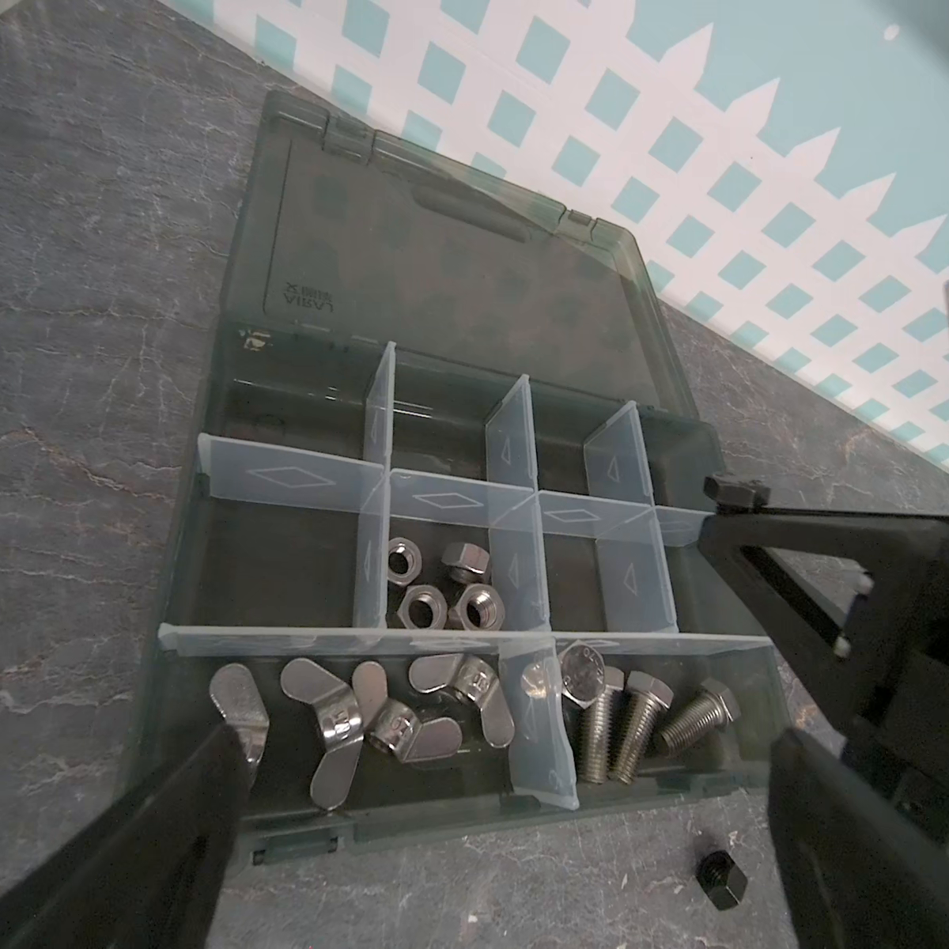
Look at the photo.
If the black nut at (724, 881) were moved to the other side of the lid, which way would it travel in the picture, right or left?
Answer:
left
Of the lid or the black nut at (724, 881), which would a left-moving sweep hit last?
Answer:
the lid
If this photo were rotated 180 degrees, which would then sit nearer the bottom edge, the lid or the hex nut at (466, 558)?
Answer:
the lid
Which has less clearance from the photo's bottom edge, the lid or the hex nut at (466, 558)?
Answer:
the hex nut
